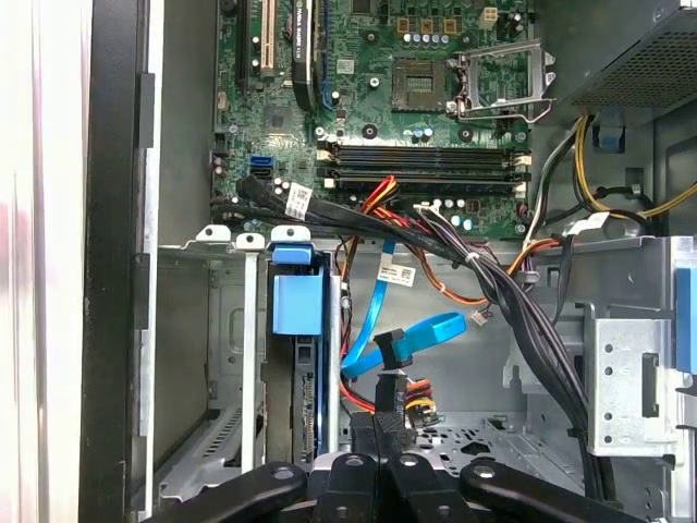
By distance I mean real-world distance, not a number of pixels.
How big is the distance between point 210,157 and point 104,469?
217mm

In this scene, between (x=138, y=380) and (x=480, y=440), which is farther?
(x=480, y=440)

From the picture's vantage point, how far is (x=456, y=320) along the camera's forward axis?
0.206 m

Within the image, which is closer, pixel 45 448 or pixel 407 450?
pixel 407 450

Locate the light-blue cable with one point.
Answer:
(420, 332)

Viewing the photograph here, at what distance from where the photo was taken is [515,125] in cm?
33.5

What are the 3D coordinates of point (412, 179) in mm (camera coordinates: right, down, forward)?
(49, -64, 319)

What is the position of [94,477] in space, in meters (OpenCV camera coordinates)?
(-0.101, 0.085, 0.172)

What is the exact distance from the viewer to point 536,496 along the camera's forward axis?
3.98 inches

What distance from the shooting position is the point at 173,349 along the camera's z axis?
0.264 meters

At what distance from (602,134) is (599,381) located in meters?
0.242

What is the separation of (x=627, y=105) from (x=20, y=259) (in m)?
0.480

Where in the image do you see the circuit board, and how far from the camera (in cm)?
[436,109], 33.4 cm

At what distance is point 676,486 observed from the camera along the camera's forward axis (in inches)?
7.59

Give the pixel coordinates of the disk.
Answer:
[295,303]

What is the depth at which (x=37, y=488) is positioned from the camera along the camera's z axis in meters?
0.344

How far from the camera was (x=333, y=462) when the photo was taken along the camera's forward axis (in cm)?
11.6

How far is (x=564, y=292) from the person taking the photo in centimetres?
26.0

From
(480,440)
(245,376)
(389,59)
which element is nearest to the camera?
(245,376)

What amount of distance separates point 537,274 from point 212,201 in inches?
9.31
